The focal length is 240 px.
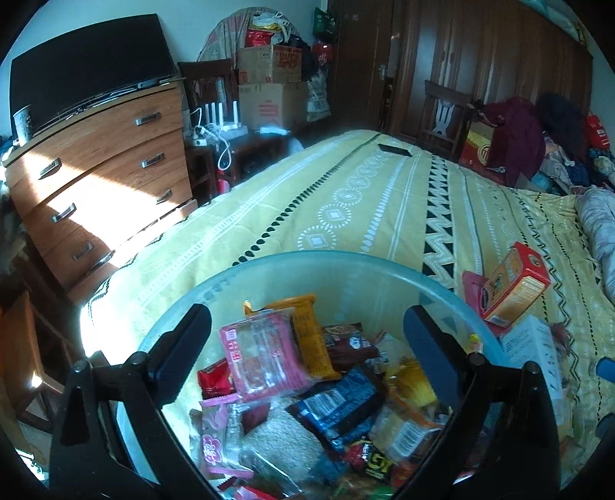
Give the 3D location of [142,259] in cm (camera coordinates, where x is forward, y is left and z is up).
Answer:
(33.8, 27.7, -2.5)

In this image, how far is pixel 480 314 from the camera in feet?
1.080

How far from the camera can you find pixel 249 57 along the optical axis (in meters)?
1.127

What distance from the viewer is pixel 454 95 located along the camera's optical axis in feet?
4.244

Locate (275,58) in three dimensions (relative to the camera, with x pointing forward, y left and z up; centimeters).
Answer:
(109.5, 16.9, 112.1)

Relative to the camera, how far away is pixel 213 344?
0.247 m

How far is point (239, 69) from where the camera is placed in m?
1.205

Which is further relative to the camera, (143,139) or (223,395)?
(143,139)

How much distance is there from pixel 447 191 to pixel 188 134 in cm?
119.1

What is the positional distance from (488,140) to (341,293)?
1.666 m

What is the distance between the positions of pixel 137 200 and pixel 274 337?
0.914 m

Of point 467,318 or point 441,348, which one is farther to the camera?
point 467,318

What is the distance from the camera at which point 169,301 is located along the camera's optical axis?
290 mm

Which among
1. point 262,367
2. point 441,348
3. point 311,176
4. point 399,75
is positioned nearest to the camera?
point 441,348

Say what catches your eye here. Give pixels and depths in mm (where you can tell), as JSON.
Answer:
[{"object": "orange-red box", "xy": [514, 285]}, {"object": "clear basin", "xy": [345, 265]}, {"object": "white box", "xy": [534, 350]}, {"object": "yellow patterned bed", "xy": [384, 215], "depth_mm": 526}]

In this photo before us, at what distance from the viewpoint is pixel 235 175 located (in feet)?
3.807

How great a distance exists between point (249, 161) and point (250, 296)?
1157mm

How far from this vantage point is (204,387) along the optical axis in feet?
0.588
